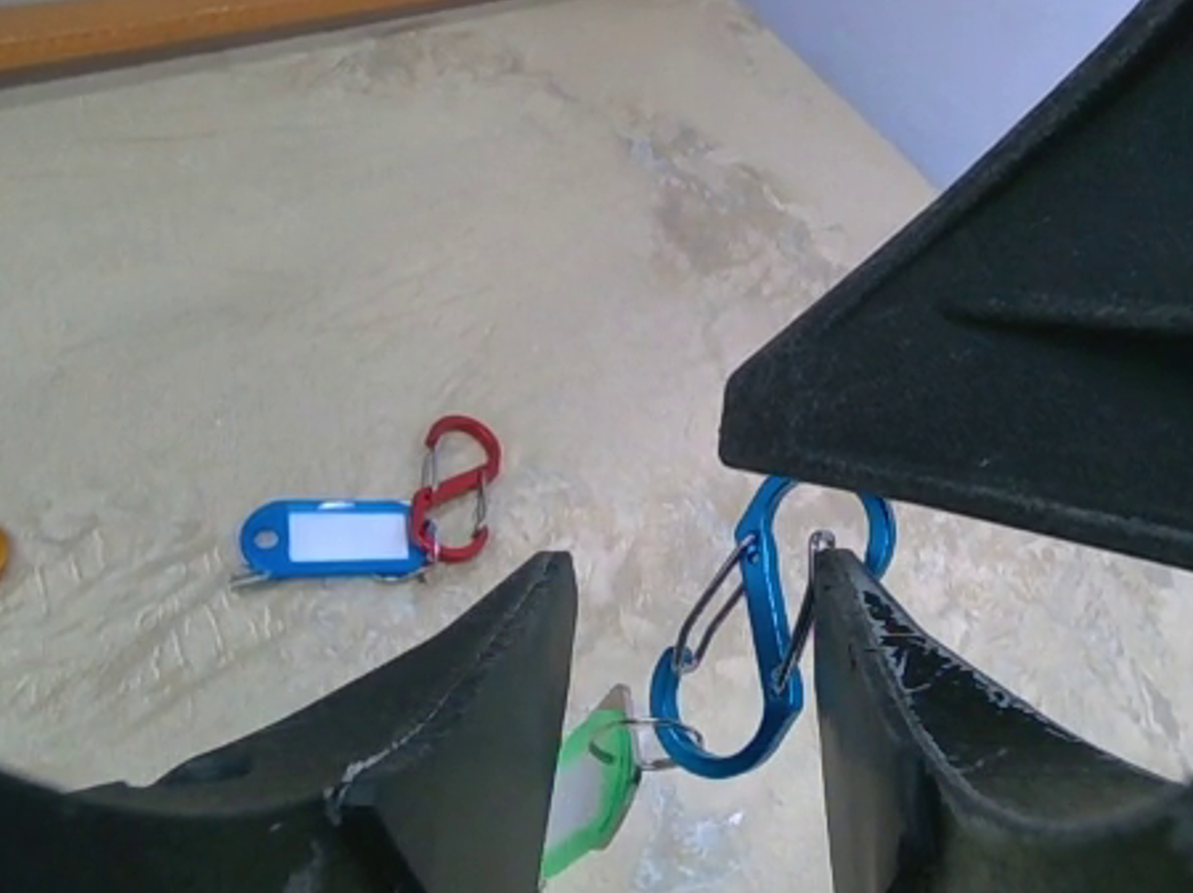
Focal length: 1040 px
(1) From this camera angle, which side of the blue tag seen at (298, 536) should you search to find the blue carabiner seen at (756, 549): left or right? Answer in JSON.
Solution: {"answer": "right"}
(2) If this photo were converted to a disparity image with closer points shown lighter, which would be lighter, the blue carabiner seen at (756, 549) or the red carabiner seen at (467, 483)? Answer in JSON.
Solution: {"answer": "the blue carabiner"}
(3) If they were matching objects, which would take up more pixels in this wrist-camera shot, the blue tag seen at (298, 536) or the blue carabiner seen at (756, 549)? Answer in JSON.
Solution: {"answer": "the blue carabiner"}
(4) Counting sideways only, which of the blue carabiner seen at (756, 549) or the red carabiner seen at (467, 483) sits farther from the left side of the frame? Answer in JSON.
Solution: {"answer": "the blue carabiner"}
